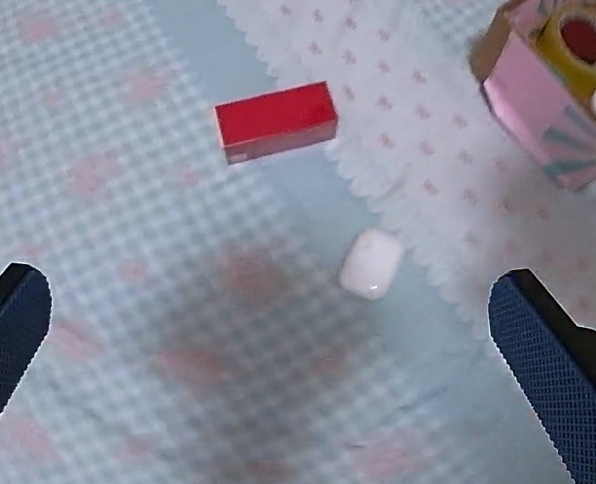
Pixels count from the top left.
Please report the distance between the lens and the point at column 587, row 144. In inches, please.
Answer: 15.0 in
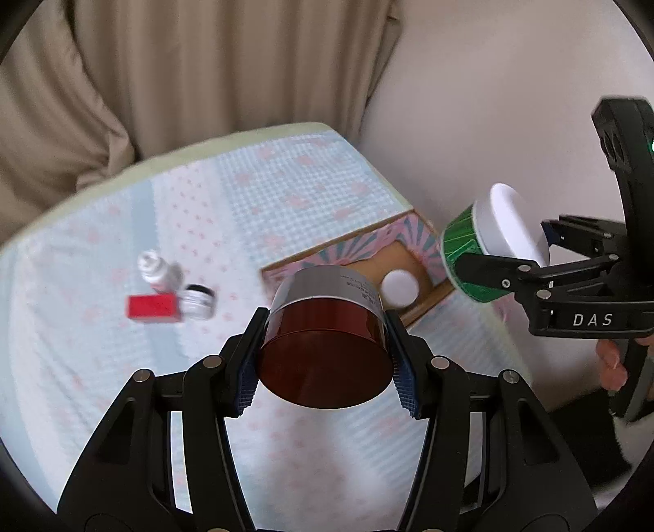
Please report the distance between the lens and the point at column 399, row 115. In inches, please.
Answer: 26.8 in
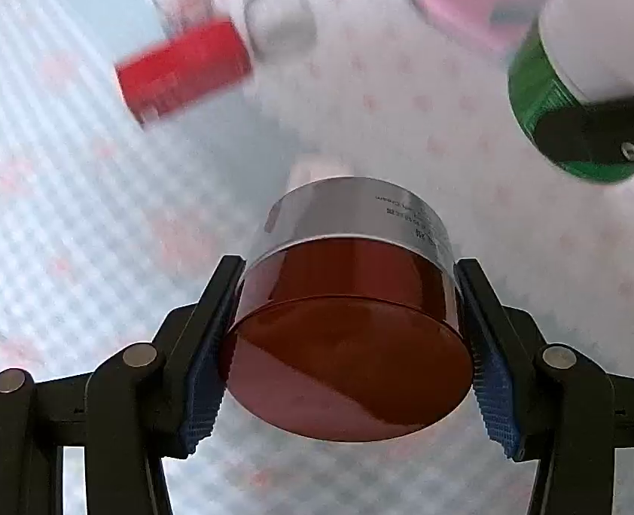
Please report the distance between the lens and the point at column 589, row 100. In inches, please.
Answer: 4.9 in
